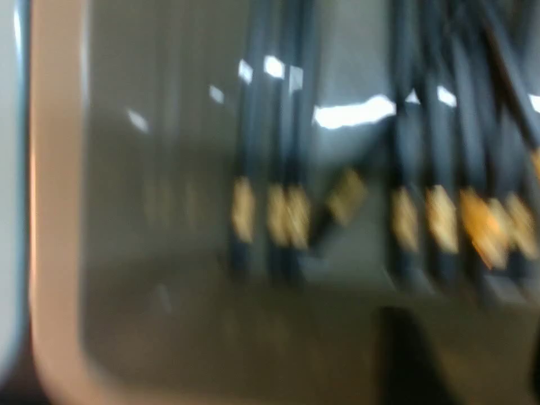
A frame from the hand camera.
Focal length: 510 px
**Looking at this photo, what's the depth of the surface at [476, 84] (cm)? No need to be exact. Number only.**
19

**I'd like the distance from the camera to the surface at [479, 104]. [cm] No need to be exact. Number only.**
19

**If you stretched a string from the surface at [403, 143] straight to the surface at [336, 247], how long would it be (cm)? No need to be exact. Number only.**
5

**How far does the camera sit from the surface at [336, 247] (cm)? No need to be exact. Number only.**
20

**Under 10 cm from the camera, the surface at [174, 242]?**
nope

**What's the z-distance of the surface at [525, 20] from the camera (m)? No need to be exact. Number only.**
0.18

